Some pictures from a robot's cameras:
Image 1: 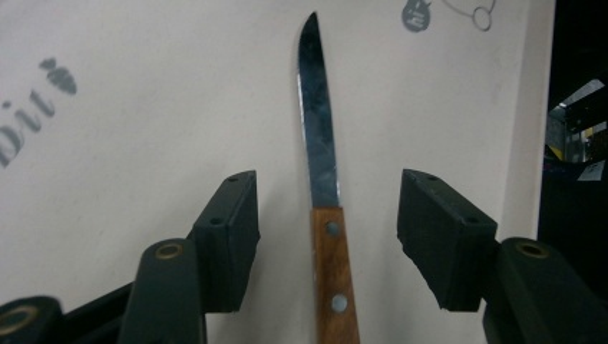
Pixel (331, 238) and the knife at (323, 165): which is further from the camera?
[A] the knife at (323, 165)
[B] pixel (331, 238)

[A]

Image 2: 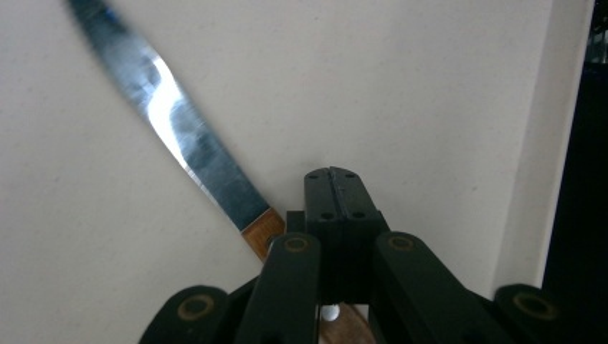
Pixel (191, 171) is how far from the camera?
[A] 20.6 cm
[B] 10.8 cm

[B]

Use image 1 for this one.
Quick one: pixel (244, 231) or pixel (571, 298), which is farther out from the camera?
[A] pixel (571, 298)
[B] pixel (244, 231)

[B]

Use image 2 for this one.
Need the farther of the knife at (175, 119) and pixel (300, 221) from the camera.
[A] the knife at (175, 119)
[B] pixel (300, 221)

[A]

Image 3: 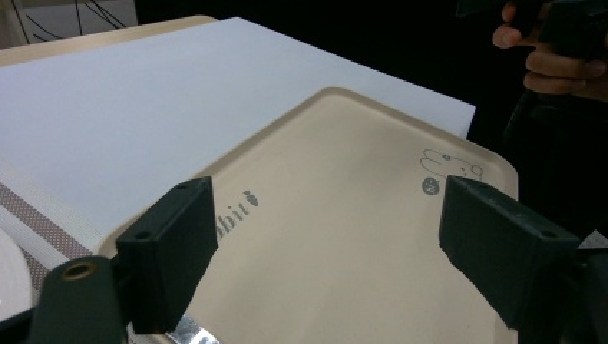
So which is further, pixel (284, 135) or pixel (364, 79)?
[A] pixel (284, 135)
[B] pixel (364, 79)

[B]

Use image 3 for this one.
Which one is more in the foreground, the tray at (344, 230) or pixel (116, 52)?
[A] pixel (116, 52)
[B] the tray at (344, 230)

[B]

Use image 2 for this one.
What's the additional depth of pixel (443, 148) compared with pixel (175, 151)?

2.1 cm

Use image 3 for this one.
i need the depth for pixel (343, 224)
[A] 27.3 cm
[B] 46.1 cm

[A]

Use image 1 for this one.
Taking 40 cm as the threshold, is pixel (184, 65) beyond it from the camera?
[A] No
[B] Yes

[A]

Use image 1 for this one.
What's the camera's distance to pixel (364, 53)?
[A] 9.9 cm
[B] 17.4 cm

[B]

